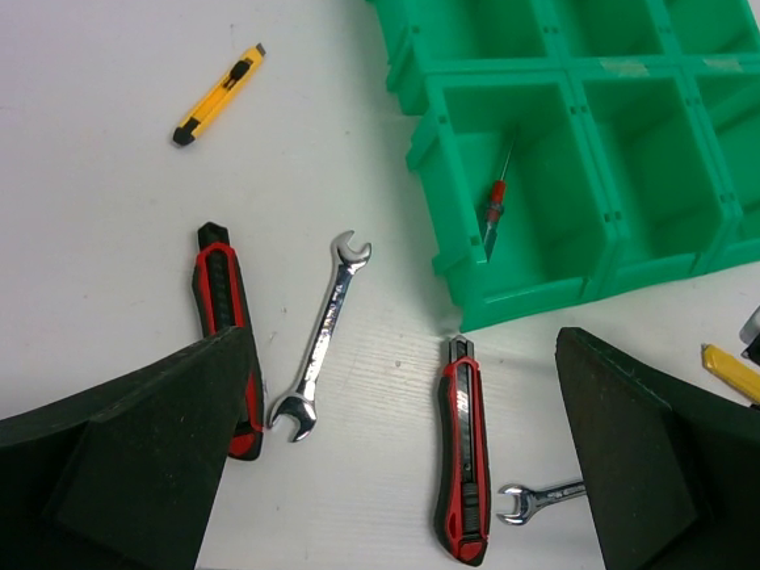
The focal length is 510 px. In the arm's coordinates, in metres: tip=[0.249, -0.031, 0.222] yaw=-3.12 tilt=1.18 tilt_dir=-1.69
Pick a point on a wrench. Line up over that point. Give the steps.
Wrench: pixel (297, 405)
Spot straight below the gripper: (314, 388)
Offset right in the picture ≈ -0.011 m
Offset up in the picture ≈ -0.012 m
Picture right, in the arm's axes = (cos(yaw), sin(yaw)) = (cos(-3.12), sin(-3.12)) = (-1.000, -0.022)
Picture up, in the arm's axes = (-sin(yaw), cos(yaw)) = (0.022, -1.000)
Move = offset right × picture right + offset up × picture up = -0.011 × (-1.000, -0.022) + (-0.012) × (0.022, -1.000) = (0.011, 0.012) m
New position = tip + move = (0.249, -0.031) + (0.011, 0.012) = (0.260, -0.019) m
Distance to move = √(0.011² + 0.012²) = 0.016 m
Lined up before the move (within 0.02 m)? 0.016 < 0.02, so yes
